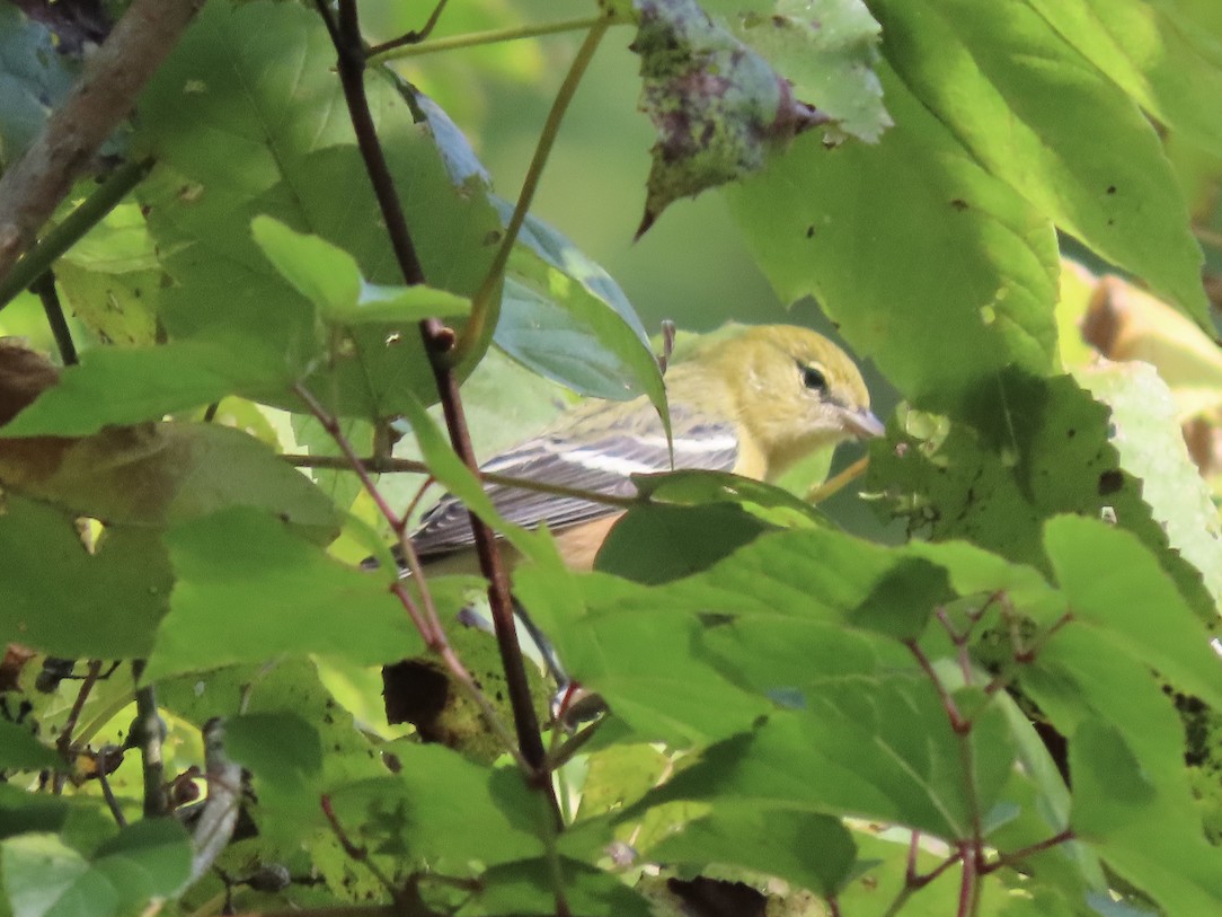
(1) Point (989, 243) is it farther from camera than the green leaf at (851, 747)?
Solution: yes
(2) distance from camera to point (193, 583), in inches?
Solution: 17.2 inches
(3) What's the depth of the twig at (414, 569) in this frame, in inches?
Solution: 17.8 inches
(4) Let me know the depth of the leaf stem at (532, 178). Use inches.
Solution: 19.1 inches
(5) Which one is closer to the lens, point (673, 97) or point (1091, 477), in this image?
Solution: point (673, 97)
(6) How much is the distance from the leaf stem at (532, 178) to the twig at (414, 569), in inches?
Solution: 3.6 inches
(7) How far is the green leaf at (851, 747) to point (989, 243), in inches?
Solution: 6.6 inches
